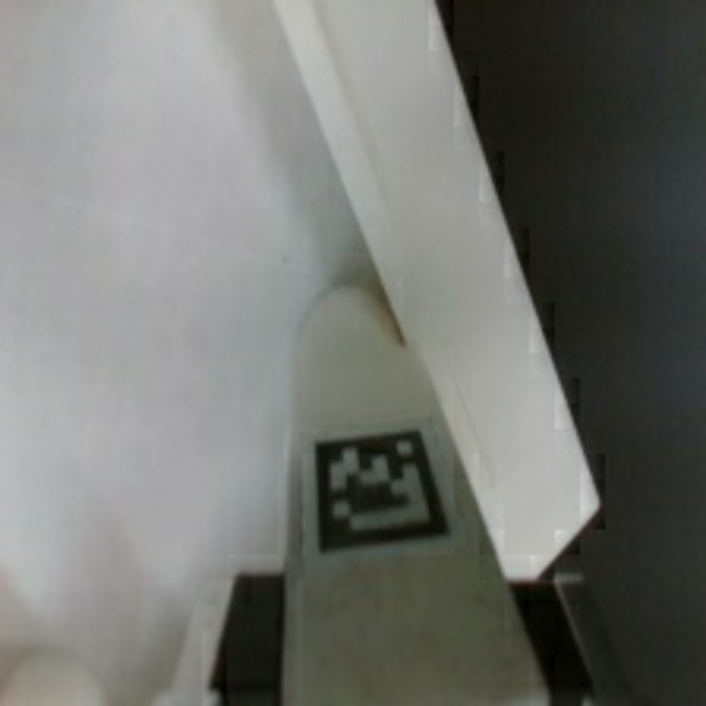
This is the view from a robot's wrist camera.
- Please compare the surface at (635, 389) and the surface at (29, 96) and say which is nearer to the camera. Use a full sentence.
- Weighing the surface at (635, 389) against the surface at (29, 96) for camera distance, the nearer is the surface at (29, 96).
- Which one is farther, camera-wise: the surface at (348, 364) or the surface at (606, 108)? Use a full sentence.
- Of the surface at (348, 364) and the surface at (606, 108), the one sitting further away is the surface at (606, 108).
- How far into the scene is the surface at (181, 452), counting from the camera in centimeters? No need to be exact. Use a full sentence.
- In this image, the depth of the surface at (181, 452) is roughly 15 cm.
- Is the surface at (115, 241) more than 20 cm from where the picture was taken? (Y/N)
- N
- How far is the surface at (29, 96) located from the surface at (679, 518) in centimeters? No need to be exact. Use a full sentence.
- The distance of the surface at (29, 96) from the surface at (679, 518) is about 21 cm.
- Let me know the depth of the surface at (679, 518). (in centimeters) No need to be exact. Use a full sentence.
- From the lens, the surface at (679, 518) is about 17 cm away.
